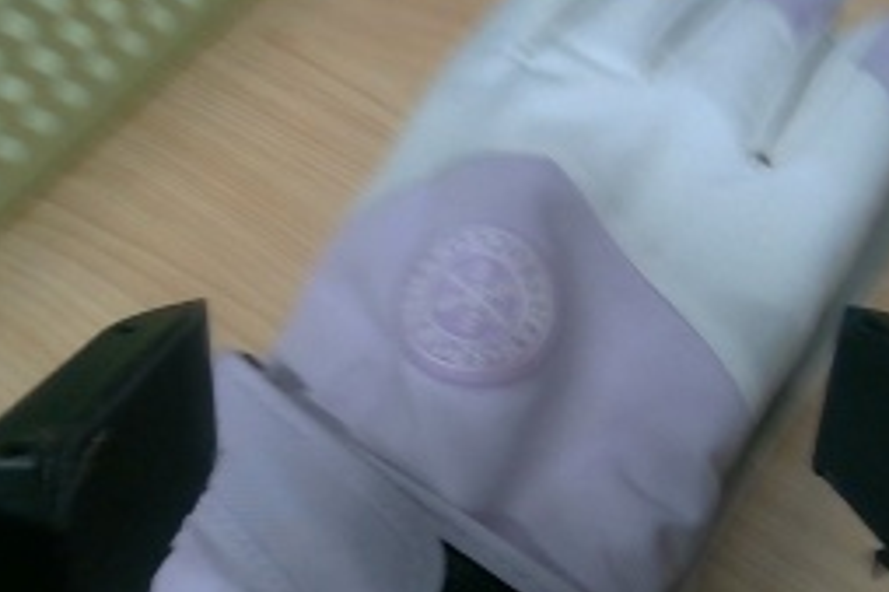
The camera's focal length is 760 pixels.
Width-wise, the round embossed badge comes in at 27mm.
